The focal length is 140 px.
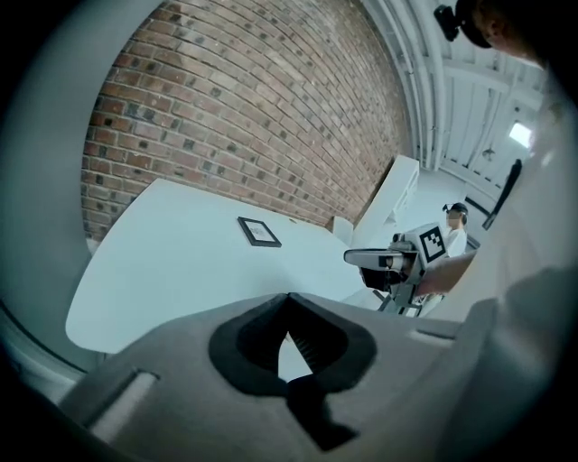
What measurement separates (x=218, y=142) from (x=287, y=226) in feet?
1.689

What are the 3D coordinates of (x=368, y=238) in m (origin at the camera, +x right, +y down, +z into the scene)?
(0.893, 0.112, 1.373)

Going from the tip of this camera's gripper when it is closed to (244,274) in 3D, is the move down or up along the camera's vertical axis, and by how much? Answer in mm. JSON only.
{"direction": "down", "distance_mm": 46}

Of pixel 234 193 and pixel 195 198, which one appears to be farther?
pixel 234 193

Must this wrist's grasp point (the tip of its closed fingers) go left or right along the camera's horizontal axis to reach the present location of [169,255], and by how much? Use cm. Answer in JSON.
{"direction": "left", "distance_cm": 22.7}

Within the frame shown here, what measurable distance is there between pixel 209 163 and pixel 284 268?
53.1 cm

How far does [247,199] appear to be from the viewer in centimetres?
70.3

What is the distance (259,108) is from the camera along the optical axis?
1.573 feet

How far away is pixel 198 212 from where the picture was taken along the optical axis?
380 millimetres

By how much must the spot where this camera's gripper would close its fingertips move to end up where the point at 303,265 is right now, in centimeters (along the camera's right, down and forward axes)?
(4.4, 6.9, 32.4)

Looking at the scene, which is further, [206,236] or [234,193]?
[234,193]

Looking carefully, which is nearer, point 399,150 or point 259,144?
point 259,144

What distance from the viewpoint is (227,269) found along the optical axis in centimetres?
26.1

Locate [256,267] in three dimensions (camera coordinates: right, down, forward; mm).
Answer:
(-75, 94, 316)

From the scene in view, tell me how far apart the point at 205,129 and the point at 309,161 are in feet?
1.897

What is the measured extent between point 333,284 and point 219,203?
0.532 m

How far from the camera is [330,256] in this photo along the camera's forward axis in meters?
0.636

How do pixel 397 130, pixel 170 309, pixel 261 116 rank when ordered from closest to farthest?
pixel 170 309, pixel 261 116, pixel 397 130

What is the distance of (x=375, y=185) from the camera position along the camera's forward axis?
4.610 feet

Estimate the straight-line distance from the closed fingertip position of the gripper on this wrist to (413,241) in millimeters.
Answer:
235

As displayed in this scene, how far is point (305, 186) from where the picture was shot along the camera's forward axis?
2.857 ft

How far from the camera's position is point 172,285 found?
16.5cm

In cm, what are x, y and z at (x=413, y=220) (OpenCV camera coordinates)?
(219.8, -13.9, 189.6)

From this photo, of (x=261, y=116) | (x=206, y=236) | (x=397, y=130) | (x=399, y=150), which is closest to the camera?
(x=206, y=236)

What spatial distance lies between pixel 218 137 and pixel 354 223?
1562 millimetres

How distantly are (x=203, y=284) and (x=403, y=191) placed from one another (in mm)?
1772

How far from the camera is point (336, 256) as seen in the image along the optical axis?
0.683 metres
